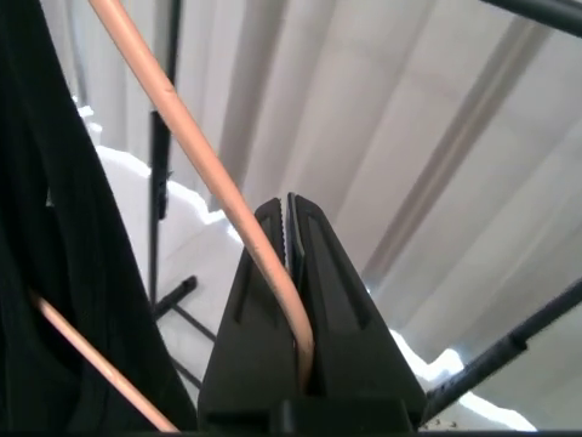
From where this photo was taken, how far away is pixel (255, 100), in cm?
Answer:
112.9
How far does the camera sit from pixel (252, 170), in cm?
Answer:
126.6
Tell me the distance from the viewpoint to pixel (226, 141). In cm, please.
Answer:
127.7
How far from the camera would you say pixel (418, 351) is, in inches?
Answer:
49.5
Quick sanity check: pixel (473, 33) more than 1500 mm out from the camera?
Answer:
no
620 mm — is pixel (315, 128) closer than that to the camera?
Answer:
no
